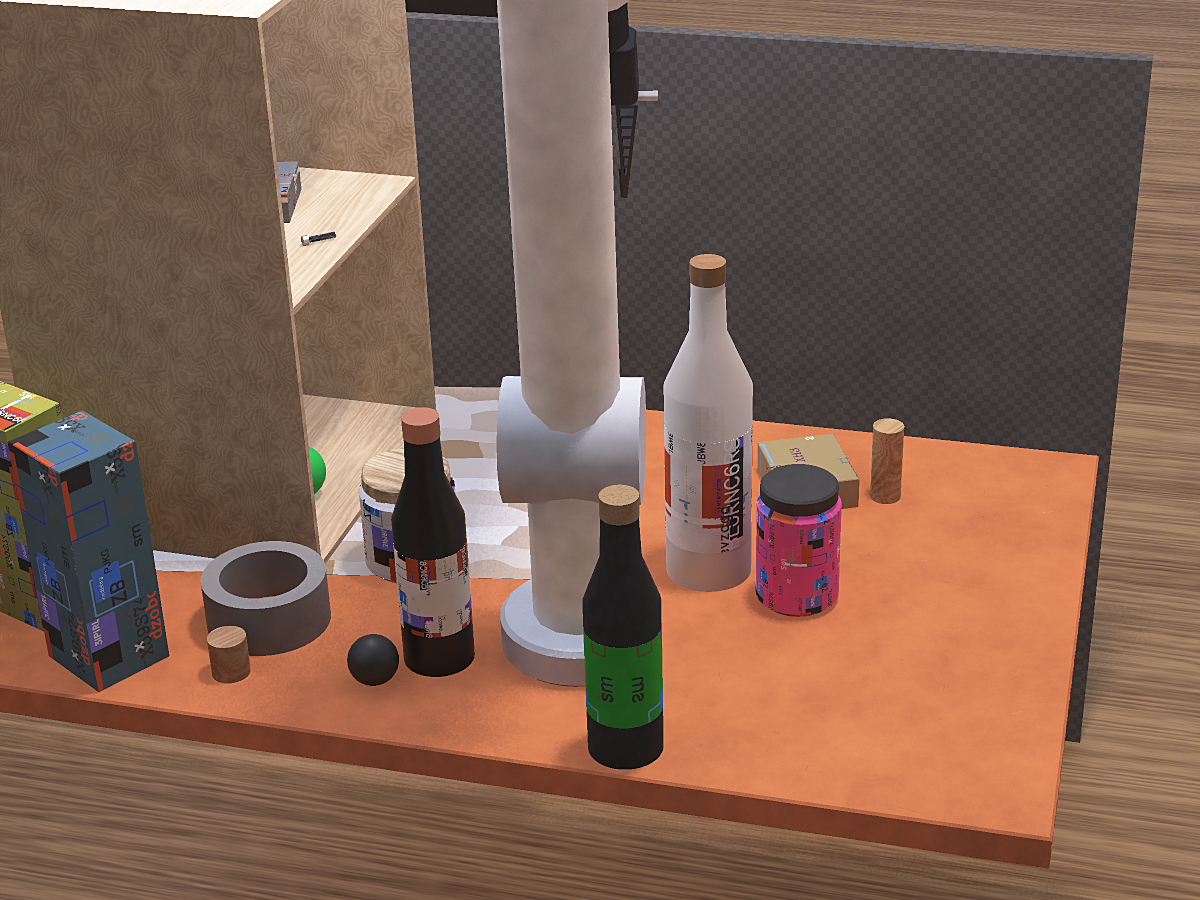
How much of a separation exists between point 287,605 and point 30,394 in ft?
0.929

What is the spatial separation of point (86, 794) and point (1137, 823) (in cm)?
128.0

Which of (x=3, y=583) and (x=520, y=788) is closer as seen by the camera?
(x=520, y=788)

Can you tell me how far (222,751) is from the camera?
2.657m

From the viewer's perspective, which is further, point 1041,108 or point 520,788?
point 1041,108

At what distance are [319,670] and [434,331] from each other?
88.7cm

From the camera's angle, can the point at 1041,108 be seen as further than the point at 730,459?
Yes

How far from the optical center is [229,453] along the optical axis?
1.847 metres

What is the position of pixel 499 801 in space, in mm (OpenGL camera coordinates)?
(-123, -430, -2554)

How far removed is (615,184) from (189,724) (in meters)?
0.949

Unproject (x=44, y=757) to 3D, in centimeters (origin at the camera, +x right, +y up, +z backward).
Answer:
(-70.6, -39.1, -265.6)

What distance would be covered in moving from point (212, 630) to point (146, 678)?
71 mm

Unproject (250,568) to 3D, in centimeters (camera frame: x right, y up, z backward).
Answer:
(-30.7, -10.4, -183.4)

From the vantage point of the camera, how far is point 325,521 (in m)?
1.949

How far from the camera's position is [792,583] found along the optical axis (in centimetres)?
177.9

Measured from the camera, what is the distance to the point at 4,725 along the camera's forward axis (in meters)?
2.718

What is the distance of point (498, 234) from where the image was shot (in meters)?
2.486

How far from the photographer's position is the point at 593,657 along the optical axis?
1.586 metres

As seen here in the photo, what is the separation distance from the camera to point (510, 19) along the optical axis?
1.455m

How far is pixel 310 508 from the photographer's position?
6.075 ft

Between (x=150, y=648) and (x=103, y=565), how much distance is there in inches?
4.00

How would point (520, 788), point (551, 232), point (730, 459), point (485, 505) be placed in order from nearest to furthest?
1. point (551, 232)
2. point (520, 788)
3. point (730, 459)
4. point (485, 505)

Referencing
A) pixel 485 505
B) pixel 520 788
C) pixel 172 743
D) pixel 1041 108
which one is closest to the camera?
pixel 520 788
